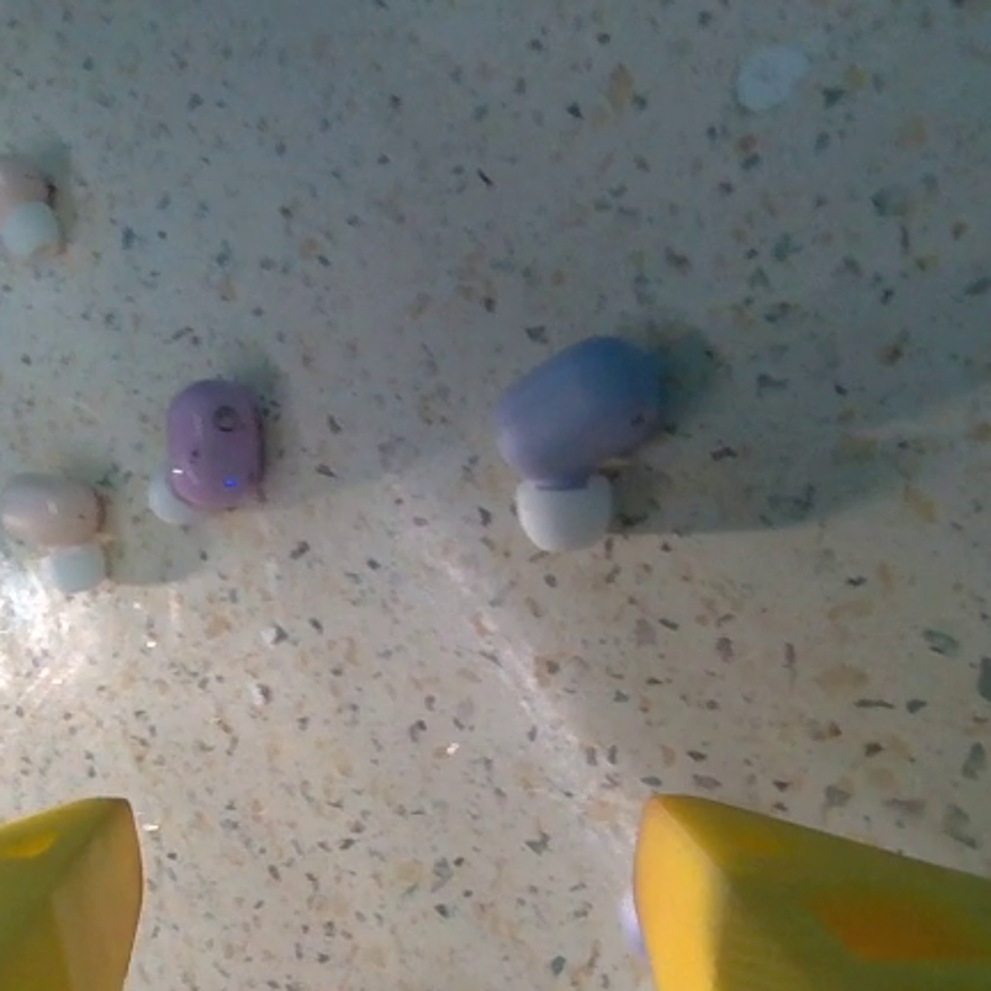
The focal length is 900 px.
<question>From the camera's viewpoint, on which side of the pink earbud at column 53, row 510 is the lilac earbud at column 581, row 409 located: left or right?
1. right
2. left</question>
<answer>1.</answer>
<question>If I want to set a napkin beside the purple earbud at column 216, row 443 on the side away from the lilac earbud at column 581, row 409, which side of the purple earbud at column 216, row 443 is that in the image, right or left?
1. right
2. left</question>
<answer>2.</answer>
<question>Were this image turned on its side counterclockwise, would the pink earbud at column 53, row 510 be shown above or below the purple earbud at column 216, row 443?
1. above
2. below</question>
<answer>2.</answer>
